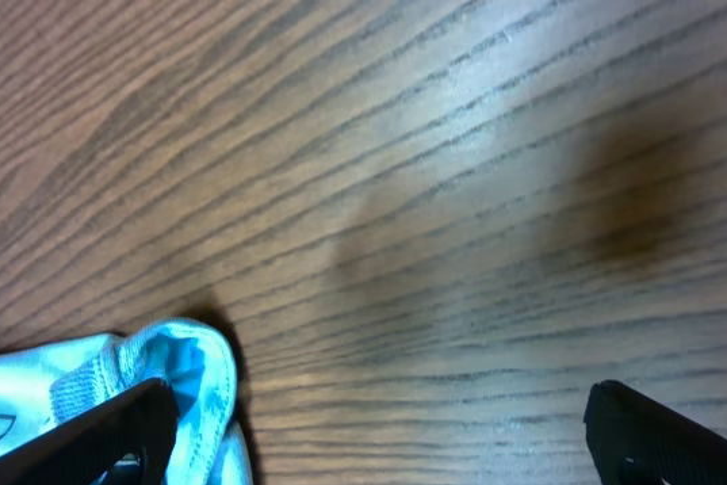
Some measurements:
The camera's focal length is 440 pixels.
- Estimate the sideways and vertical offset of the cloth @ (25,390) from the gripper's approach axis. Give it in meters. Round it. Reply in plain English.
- Move 0.17 m to the left and 0.08 m down.
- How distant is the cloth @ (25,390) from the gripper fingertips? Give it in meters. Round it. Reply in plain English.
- The fingertips are 0.21 m from the cloth.
